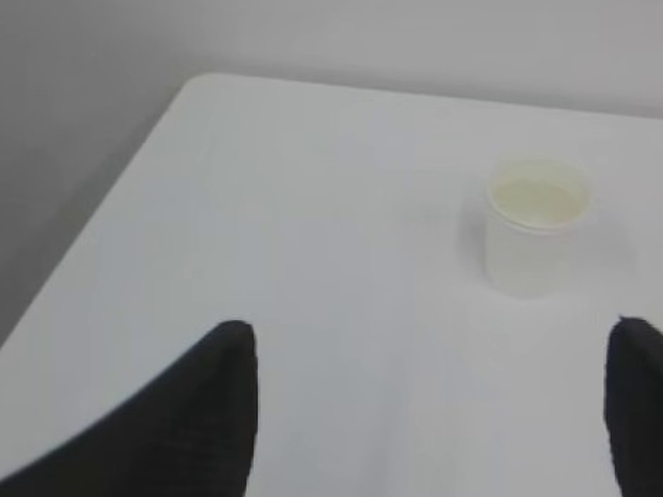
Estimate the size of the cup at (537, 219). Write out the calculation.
Real span: about 9.9 cm
Edge pixels: (535, 297), (539, 159)
Span in pixels = sqrt((539 - 535)^2 + (297 - 159)^2) = 138 px
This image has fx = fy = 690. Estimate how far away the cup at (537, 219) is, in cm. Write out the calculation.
Depth = focal length * real span / span in pixels = 690 * 9.9 / 138 = 49.5 cm
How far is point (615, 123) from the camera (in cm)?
67.7
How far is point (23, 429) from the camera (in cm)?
42.2
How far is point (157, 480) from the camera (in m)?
0.079
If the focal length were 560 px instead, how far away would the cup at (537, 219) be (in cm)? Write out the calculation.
Depth = focal length * real span / span in pixels = 560 * 9.9 / 138 = 40.2 cm
